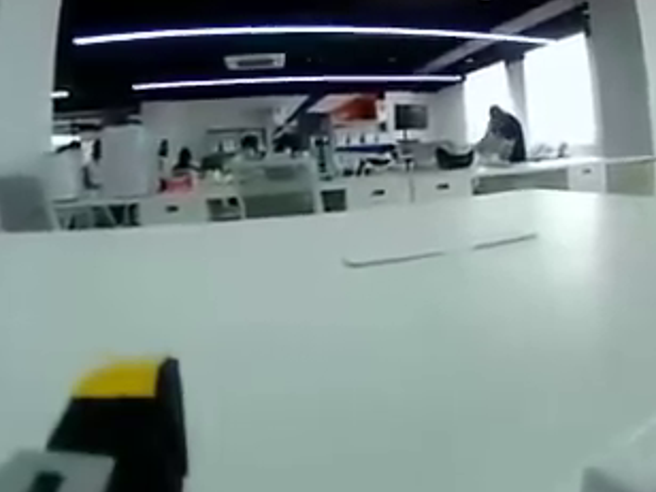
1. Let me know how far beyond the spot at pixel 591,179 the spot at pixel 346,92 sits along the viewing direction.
3.05 m
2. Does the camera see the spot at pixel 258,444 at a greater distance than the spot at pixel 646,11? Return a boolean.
false
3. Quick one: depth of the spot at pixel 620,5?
3.44 m
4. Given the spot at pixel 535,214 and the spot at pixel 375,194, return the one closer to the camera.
the spot at pixel 535,214
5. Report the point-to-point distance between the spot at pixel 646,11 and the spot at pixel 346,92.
4.09 m
